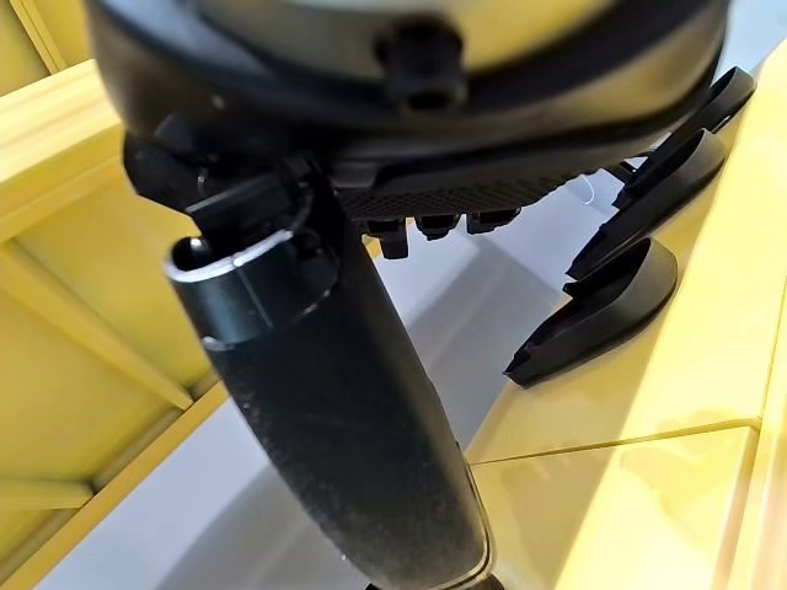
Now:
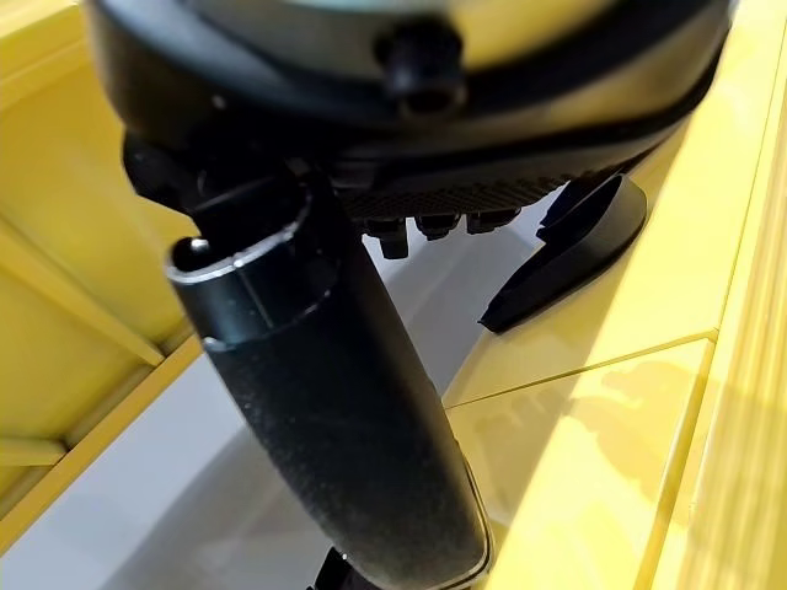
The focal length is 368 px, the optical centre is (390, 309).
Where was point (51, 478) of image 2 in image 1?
[77, 520]
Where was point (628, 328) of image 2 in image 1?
[665, 402]
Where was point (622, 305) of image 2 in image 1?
[657, 374]
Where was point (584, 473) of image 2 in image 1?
[622, 564]
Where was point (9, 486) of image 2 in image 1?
[36, 526]
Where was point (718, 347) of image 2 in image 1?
[762, 435]
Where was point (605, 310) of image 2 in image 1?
[639, 377]
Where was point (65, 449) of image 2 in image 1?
[93, 491]
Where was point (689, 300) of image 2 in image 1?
[728, 379]
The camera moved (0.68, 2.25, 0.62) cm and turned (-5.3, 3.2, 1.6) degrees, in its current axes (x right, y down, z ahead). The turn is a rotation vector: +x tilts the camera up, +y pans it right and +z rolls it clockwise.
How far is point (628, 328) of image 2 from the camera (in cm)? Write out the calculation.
Match in image 1: (665, 402)
Lens distortion: small
Corrected for the turn = (665, 402) rotated by (5.3, -3.2, -1.6) degrees = (632, 357)
Shift in y = 357 − 328 = 29 px
Pixels from centre = 357 − 309 = 48 px
Depth = (focal length × move down − pixels from centre × move ahead) ÷ shift = (368 × 2.25 − 48 × 0.62) ÷ 29 = (828 − 29.76) ÷ 29 = 798.24 ÷ 29 = 27.5 cm
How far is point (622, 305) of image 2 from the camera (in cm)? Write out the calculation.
Match in image 1: (657, 374)
Lens distortion: small
Corrected for the turn = (657, 374) rotated by (5.3, -3.2, -1.6) degrees = (625, 331)
Shift in y = 331 − 305 = 26 px
Pixels from centre = 331 − 309 = 22 px
Depth = (focal length × move down − pixels from centre × move ahead) ÷ shift = (368 × 2.25 − 22 × 0.62) ÷ 26 = (828 − 13.64) ÷ 26 = 814.36 ÷ 26 = 31.3 cm
